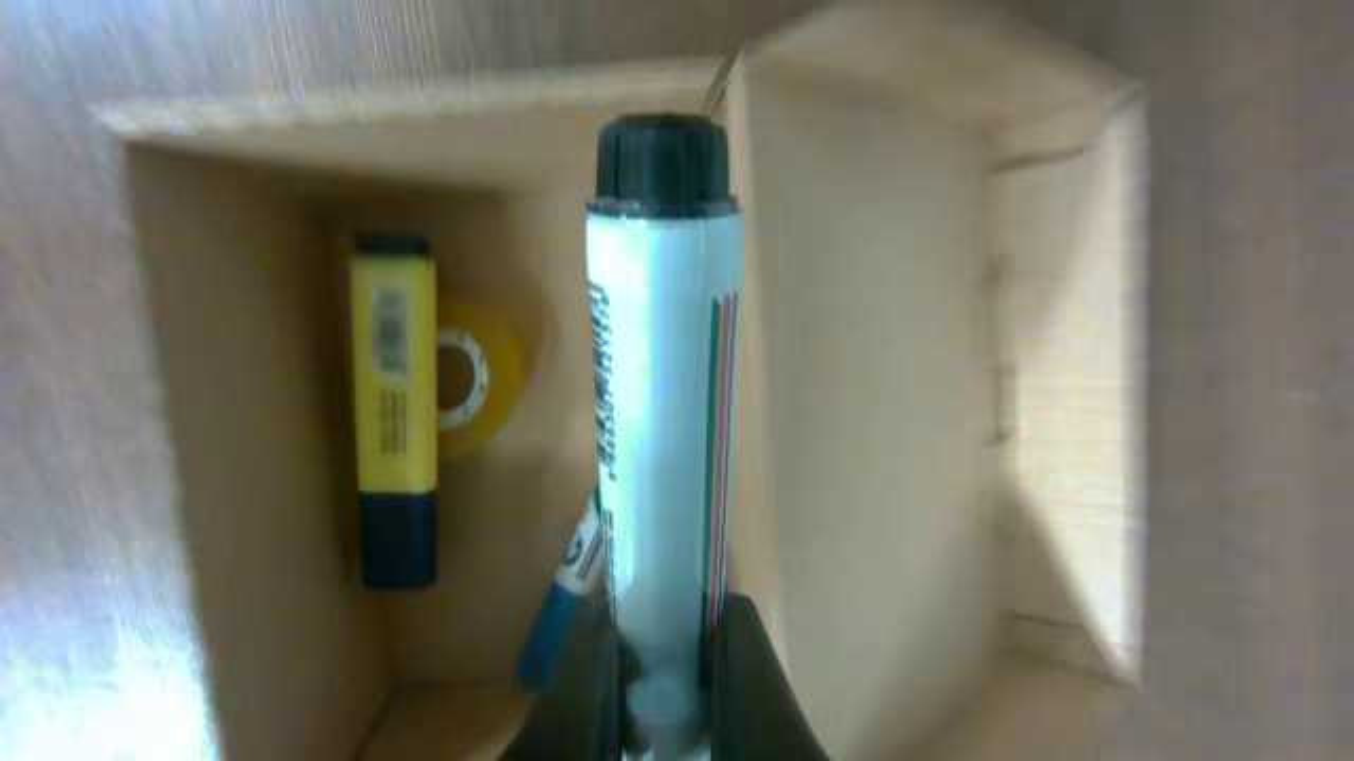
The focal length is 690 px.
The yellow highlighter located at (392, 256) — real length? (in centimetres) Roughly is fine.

It's about 11 cm long.

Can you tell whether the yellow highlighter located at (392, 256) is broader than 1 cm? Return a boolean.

True

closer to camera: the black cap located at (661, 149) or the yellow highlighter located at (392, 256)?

It's the black cap.

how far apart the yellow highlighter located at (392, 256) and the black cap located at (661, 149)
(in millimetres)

Estimated: 167 mm.

